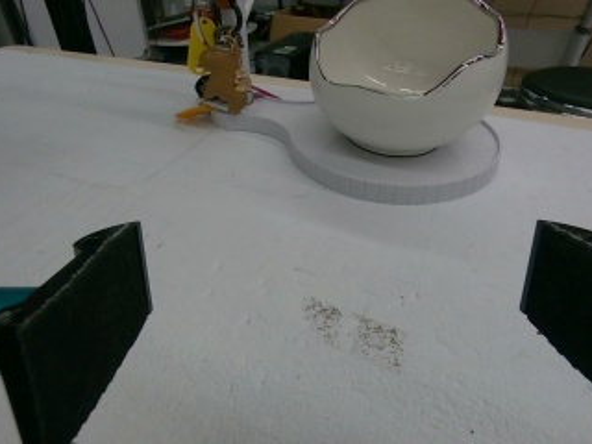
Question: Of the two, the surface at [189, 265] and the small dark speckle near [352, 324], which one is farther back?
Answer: the surface at [189, 265]

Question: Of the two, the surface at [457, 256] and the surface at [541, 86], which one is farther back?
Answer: the surface at [541, 86]

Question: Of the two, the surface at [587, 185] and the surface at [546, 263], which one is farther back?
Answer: the surface at [587, 185]

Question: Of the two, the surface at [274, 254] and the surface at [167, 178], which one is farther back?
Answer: the surface at [167, 178]

